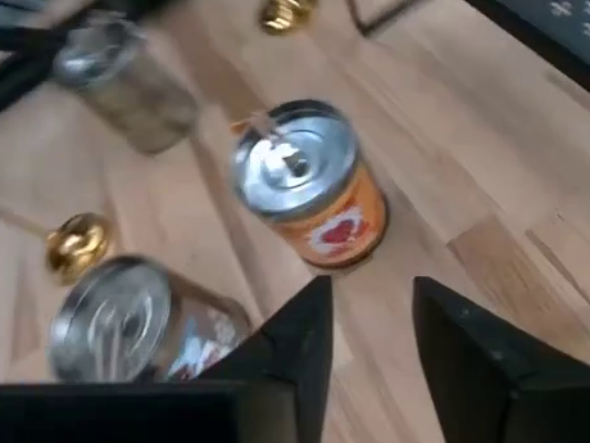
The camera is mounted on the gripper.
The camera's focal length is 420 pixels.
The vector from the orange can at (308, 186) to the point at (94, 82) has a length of 23.9 cm.
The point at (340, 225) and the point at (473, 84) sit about 17.3 cm from each other.
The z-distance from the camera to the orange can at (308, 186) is 22.2 cm.
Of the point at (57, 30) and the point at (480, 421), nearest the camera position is the point at (480, 421).
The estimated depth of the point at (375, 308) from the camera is 27.0 cm.
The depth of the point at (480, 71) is 31.6 cm.
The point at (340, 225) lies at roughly 24.2 cm from the camera.
